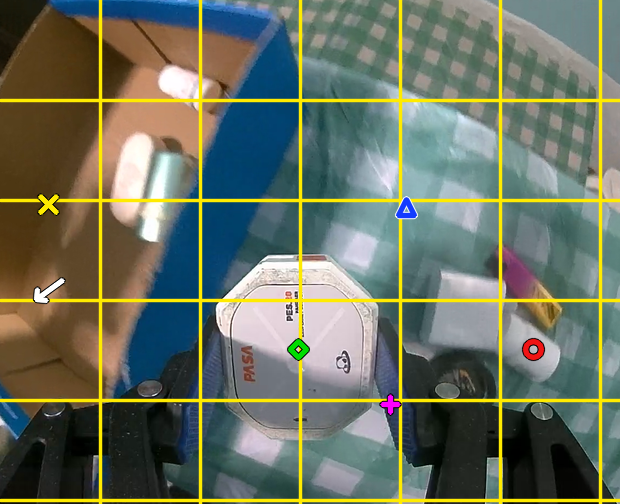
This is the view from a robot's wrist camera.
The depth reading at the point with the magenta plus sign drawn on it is 86 mm.
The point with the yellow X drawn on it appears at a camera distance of 265 mm.
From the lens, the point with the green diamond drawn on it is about 100 mm away.
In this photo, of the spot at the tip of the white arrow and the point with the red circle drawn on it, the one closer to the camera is the point with the red circle drawn on it.
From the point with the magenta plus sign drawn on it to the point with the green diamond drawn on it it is 32 mm.
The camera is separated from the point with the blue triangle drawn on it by 234 mm.
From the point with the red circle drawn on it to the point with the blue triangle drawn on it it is 140 mm.
